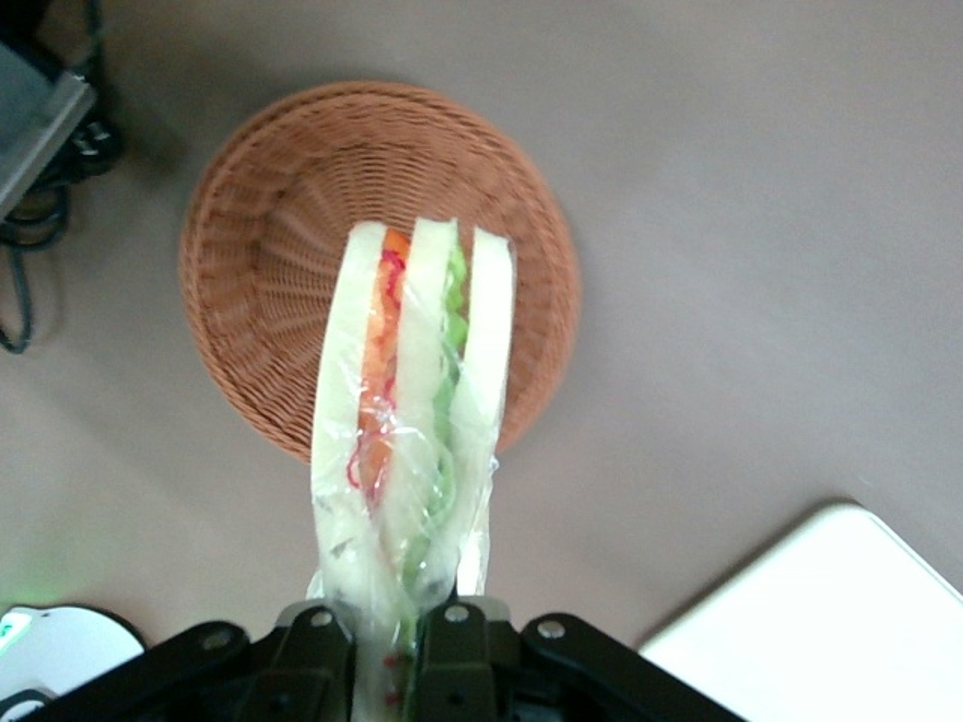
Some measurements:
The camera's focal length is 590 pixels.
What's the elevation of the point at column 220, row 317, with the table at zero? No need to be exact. 4 centimetres
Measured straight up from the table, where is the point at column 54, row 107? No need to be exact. 7 centimetres
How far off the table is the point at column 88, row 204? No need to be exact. 0 centimetres
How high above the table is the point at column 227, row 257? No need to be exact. 3 centimetres
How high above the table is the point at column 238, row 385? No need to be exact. 5 centimetres
